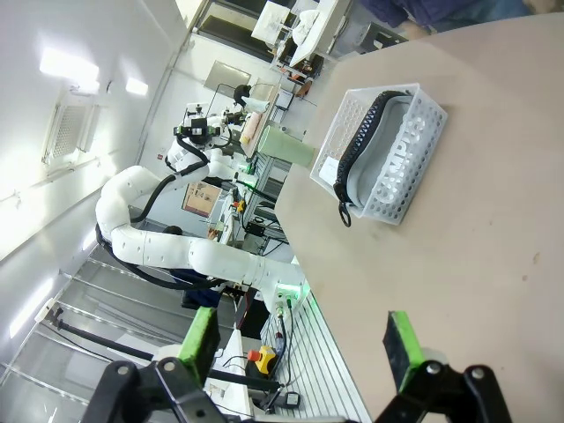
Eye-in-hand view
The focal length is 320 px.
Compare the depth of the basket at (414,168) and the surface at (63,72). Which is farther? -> surface at (63,72)
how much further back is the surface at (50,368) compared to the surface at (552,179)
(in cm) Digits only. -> 199.8
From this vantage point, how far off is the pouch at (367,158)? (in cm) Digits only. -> 46.2
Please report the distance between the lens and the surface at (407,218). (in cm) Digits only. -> 44.5
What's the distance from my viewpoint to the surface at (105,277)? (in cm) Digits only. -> 354.6
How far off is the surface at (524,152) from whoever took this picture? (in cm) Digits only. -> 27.2
